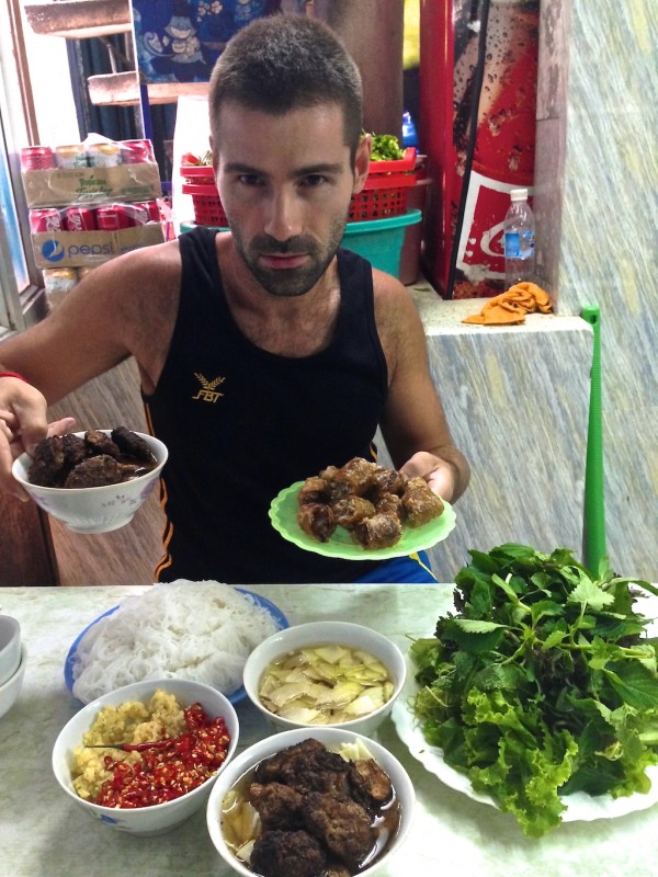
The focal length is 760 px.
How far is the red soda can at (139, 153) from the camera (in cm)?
283.8
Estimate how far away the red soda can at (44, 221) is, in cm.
277.0
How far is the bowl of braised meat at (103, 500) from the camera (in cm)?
136.7
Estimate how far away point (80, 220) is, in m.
2.773
